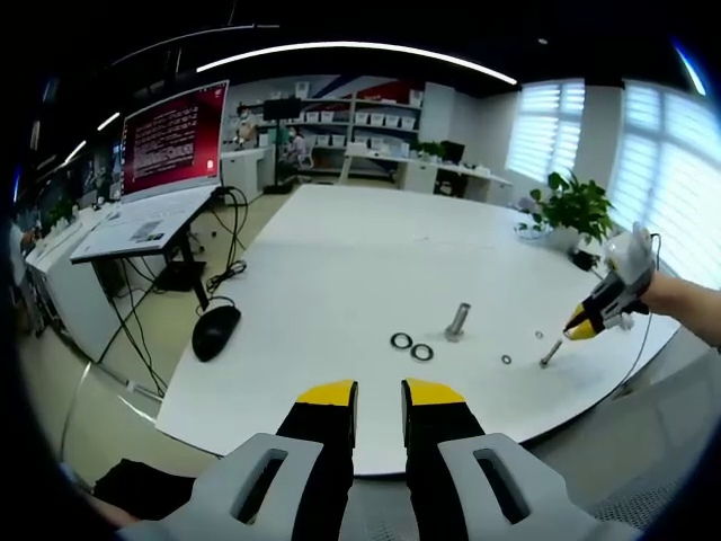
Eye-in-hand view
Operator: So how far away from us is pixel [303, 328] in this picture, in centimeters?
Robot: 36.7
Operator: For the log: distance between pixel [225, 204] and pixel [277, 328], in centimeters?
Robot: 364.2
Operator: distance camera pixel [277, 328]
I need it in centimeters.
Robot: 35.9
